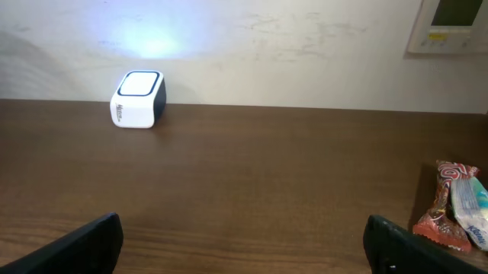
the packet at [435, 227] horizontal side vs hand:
Right.
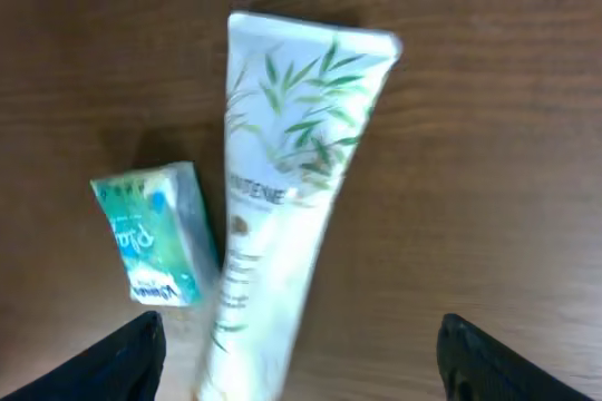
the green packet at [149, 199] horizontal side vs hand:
Left.
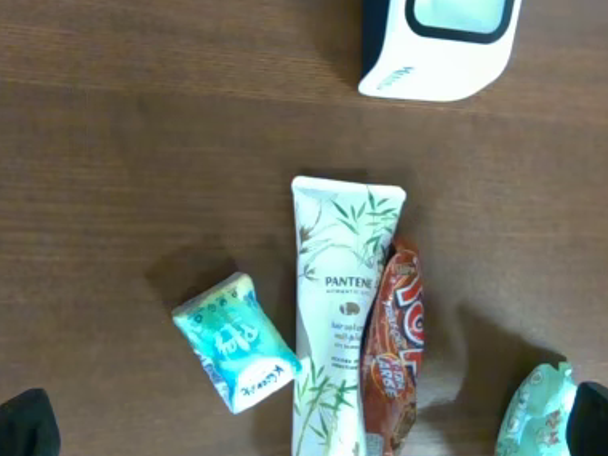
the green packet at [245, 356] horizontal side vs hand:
Left.
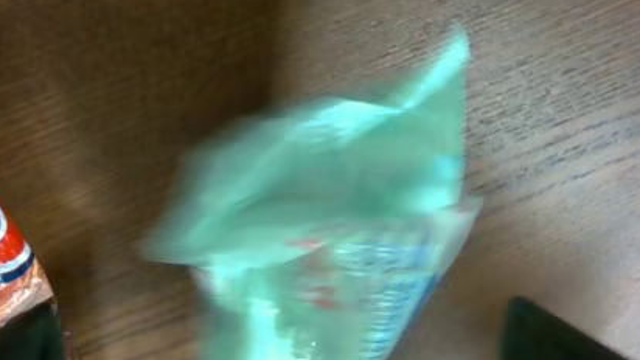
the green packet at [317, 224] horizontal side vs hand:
Right.
